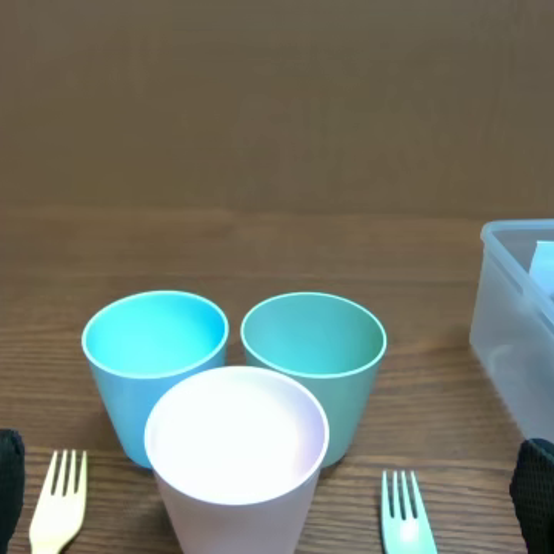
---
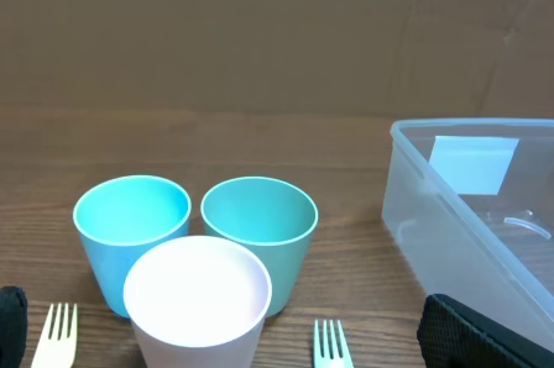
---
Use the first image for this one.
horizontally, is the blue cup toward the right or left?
left
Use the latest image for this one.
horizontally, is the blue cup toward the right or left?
left
